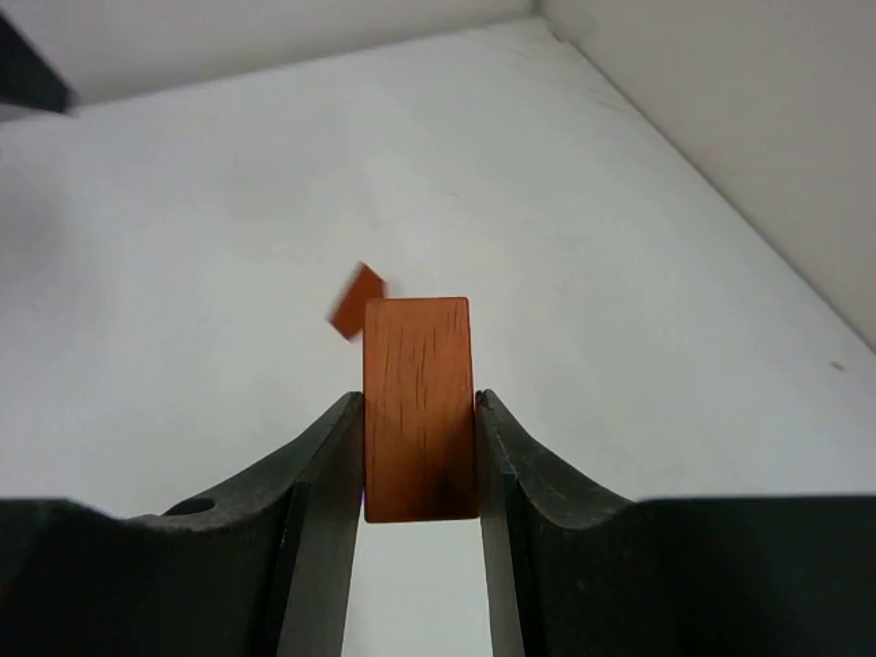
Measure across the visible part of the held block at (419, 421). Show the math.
True span ≈ 5.8 cm
Opposite edges: (417, 299), (422, 521)
Apparent span = √((422 - 417)² + (521 - 299)²) = 222 px
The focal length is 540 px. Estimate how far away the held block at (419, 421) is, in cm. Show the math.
Distance = focal length × true span / apparent span = 540 × 5.8 / 222 = 14.1 cm
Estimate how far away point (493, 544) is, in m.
0.102
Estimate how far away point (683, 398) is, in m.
0.406
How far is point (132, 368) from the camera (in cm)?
41.5
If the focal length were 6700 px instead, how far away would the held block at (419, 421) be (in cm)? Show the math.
Distance = focal length × true span / apparent span = 6700 × 5.8 / 222 = 175.0 cm
